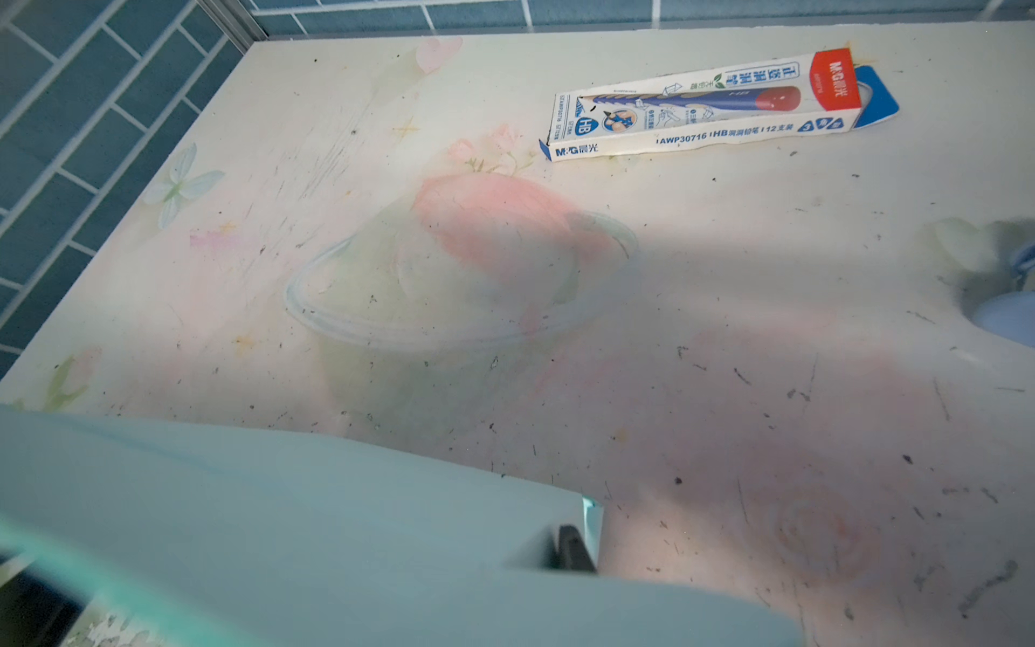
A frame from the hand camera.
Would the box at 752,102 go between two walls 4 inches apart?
yes

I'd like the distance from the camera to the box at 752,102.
227 millimeters

